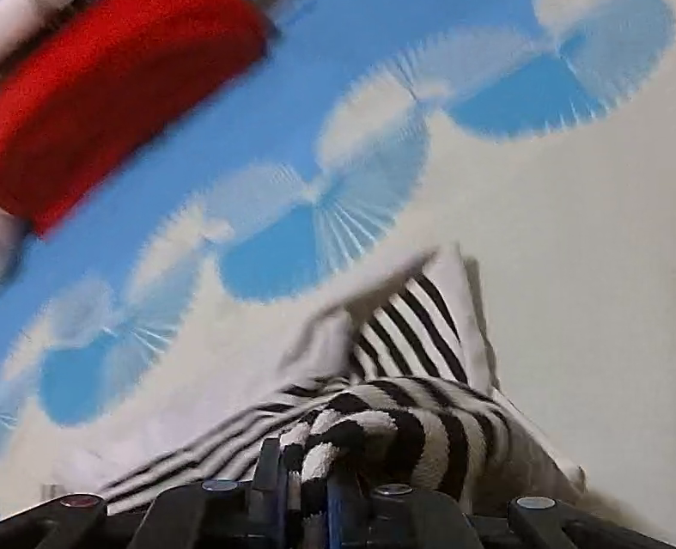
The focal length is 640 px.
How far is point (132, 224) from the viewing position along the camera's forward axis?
94.9 cm

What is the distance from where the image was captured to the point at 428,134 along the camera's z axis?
64.6cm

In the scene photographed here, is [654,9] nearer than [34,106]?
Yes

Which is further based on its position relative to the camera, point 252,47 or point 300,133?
point 252,47

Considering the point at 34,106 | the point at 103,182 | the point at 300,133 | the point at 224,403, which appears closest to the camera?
the point at 224,403

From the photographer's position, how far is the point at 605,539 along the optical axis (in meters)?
0.079

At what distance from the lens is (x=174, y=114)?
108.0cm

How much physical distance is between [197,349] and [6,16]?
77.7 cm

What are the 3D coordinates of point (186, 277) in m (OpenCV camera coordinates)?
(-0.177, 0.003, 0.742)

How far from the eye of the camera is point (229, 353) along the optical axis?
0.605 metres

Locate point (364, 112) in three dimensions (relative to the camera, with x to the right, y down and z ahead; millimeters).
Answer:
(32, -192, 749)

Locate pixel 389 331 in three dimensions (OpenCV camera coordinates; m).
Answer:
(0.039, 0.043, 0.492)

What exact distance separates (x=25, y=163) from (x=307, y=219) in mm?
655

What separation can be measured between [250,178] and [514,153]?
37.3 cm

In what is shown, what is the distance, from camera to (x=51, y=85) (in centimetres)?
96.8

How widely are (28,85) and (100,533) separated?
1114mm

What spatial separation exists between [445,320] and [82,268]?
687 mm

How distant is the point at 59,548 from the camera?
73mm

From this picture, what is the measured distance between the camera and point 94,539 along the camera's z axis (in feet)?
0.256

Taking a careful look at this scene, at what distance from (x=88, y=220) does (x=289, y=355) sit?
705 mm

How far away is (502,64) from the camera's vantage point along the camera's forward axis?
2.143ft

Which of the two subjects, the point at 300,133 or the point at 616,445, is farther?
the point at 300,133

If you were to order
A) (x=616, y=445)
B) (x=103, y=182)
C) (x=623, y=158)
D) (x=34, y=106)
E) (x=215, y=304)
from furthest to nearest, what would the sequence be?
(x=103, y=182), (x=34, y=106), (x=215, y=304), (x=623, y=158), (x=616, y=445)
